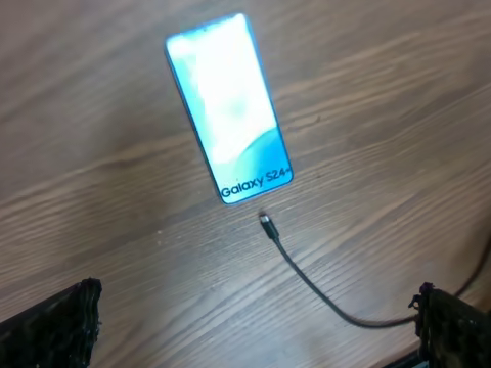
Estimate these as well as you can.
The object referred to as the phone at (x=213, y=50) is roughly fifteen centimetres long.
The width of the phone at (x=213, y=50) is seven centimetres.
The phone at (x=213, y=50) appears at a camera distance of twenty-eight centimetres.
